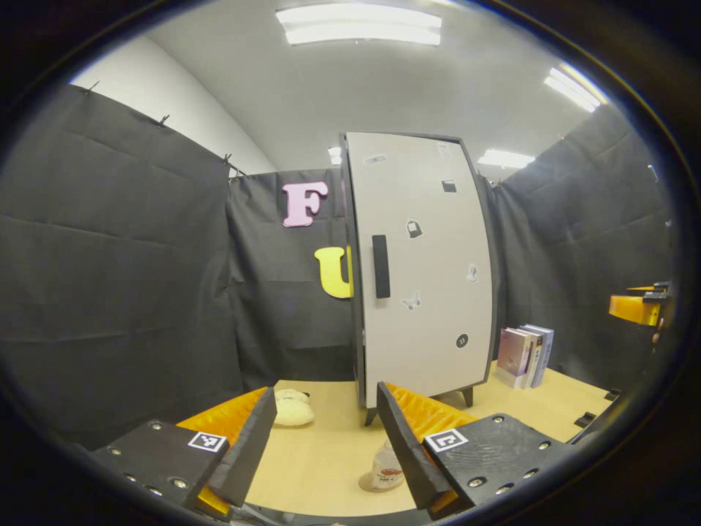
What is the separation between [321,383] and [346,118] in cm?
310.5

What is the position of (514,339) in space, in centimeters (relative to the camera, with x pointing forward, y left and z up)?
(63.7, -59.0, -29.8)

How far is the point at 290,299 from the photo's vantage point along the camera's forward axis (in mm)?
1193

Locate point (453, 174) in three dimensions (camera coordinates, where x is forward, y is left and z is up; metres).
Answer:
(0.608, -0.314, 0.296)

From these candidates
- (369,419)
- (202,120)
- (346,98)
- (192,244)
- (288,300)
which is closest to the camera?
(369,419)

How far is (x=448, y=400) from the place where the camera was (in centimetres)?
62.4

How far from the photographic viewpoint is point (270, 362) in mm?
1107

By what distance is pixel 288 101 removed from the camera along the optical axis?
6.586ft

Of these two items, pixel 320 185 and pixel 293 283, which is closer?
pixel 293 283

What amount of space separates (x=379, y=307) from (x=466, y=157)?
1.970 feet

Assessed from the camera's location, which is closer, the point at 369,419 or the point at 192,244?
the point at 369,419

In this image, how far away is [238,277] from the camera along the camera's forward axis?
3.908ft

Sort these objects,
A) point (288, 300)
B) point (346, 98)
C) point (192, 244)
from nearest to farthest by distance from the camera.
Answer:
point (192, 244) < point (288, 300) < point (346, 98)

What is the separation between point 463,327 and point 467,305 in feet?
0.221

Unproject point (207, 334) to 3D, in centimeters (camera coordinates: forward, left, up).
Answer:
(89.5, 66.3, -38.7)

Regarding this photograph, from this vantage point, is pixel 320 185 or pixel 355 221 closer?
pixel 355 221

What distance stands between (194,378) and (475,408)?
109.2 cm

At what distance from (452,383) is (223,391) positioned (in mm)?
1016

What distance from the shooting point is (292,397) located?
0.617 metres

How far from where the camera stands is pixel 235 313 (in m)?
1.138

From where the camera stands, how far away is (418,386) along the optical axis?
1.738 feet

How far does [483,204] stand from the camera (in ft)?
1.964

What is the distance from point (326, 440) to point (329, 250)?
1.080 m
